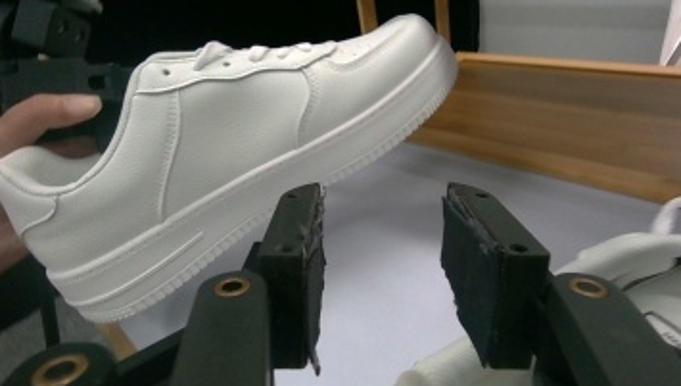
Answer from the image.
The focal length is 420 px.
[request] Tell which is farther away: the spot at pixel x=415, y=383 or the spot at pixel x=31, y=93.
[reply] The spot at pixel x=31, y=93
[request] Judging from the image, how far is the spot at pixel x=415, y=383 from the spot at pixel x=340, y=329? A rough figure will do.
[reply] 0.13 m
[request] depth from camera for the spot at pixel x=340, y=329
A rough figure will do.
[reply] 0.26 m
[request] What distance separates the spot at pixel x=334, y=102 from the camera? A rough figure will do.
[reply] 0.23 m
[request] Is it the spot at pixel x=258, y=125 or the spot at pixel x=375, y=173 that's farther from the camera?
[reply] The spot at pixel x=375, y=173
